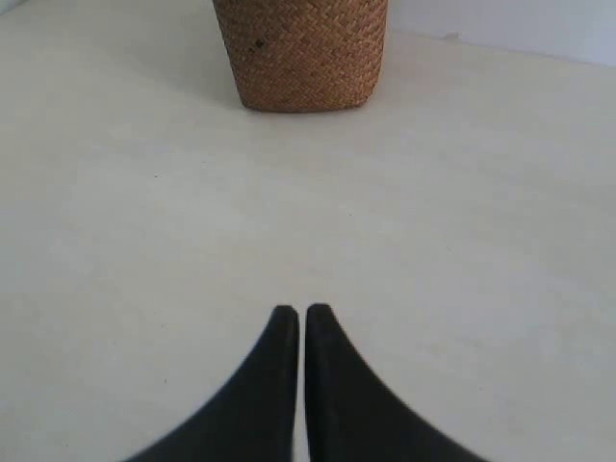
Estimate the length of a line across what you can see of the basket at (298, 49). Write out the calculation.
Actual size ≈ 18.5 cm
Edge pixels: (228, 56), (382, 56)
Size in the image = 382 - 228 = 154 px
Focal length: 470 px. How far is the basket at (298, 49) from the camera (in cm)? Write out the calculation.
Distance from the camera = focal length · actual size / size in the image = 470 · 18.5 / 154 = 56.5 cm
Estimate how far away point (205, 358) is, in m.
0.394
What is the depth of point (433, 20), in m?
0.677
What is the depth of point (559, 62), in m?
0.624
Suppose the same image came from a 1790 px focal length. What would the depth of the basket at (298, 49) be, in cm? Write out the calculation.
Distance from the camera = focal length · actual size / size in the image = 1790 · 18.5 / 154 = 215.0 cm
